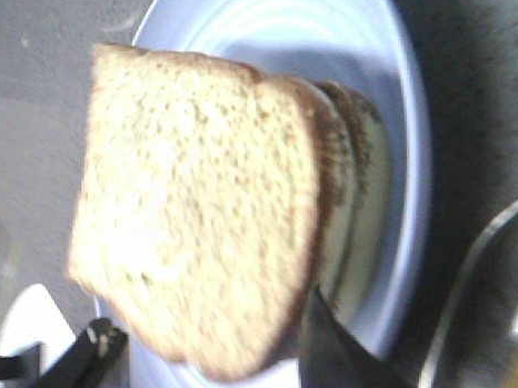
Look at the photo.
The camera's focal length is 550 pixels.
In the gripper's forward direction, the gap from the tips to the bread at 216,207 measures 67 mm.
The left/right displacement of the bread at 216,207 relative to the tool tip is 2 mm right.
